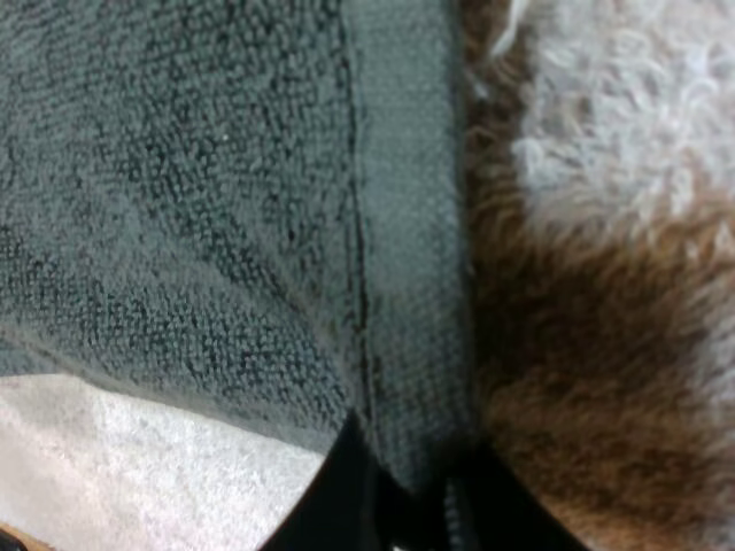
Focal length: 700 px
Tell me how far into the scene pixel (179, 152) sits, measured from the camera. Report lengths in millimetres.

122 millimetres

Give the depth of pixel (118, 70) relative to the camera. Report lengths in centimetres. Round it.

12 centimetres

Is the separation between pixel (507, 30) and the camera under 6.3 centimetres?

no

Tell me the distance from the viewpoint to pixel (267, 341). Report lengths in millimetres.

140 millimetres

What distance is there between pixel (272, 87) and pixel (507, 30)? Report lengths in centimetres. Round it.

4 centimetres

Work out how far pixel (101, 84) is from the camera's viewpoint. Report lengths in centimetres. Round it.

13 centimetres

